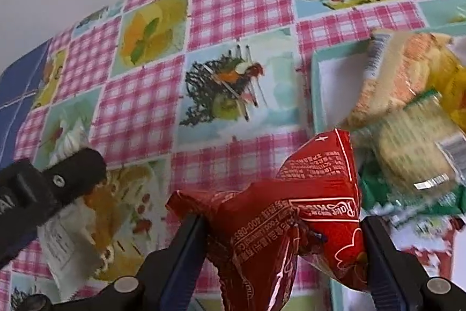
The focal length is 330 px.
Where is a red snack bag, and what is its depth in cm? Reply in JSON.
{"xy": [303, 212], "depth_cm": 9.7}
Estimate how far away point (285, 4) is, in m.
0.340
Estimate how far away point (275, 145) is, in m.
0.263
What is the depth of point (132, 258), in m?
0.249
